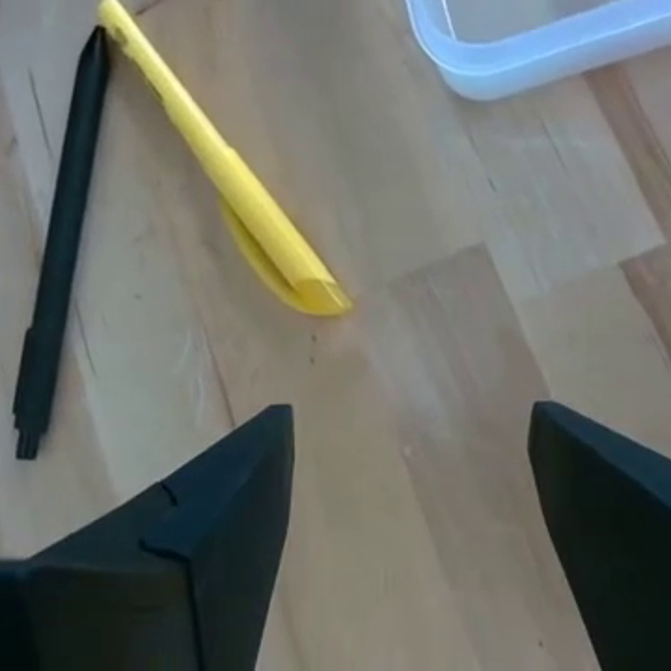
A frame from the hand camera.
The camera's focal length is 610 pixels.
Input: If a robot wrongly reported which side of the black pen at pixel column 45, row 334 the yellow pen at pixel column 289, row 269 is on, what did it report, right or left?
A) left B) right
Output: A
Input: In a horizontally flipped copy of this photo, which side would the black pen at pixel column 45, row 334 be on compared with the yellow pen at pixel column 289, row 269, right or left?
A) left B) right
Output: B
